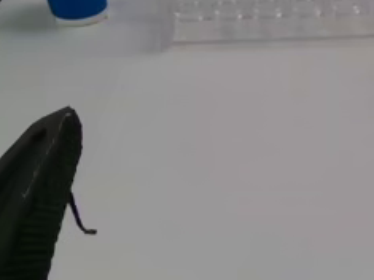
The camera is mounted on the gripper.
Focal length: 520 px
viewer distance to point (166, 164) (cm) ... 37
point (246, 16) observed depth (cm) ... 48
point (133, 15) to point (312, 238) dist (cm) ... 34
